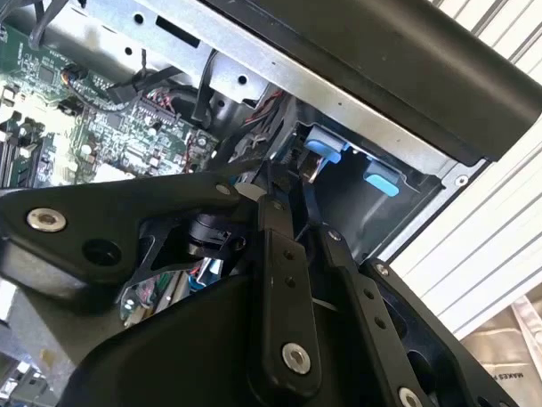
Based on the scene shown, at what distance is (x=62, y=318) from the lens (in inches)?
2.47

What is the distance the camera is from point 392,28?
0.117 m

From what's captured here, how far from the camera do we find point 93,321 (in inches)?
2.57

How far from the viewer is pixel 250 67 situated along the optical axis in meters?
0.125

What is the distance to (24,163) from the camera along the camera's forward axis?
0.301 m

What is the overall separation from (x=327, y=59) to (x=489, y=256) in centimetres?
34.5

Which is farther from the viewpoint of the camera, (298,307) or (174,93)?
(174,93)

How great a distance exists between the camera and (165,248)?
0.101m

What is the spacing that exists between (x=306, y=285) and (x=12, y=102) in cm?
32.0

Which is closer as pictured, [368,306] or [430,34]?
[368,306]

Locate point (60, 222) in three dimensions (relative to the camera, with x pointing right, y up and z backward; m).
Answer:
(-0.041, -0.004, -0.068)

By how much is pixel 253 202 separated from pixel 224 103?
0.198m

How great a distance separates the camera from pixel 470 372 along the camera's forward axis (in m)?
0.084

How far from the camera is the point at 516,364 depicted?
21.06 inches

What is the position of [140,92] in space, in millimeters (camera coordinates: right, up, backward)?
(-99, 84, -266)

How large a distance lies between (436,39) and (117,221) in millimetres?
117

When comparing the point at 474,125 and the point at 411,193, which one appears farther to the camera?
the point at 411,193

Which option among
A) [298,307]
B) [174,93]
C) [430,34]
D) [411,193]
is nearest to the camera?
[298,307]

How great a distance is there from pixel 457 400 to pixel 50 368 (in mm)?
84

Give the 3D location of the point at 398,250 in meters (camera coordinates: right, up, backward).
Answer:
(0.061, -0.023, -0.168)

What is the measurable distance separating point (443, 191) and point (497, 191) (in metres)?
0.230

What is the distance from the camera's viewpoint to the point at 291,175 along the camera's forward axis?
15.6 cm

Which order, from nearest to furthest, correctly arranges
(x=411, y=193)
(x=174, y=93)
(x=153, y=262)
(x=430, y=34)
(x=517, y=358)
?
(x=153, y=262), (x=430, y=34), (x=411, y=193), (x=174, y=93), (x=517, y=358)
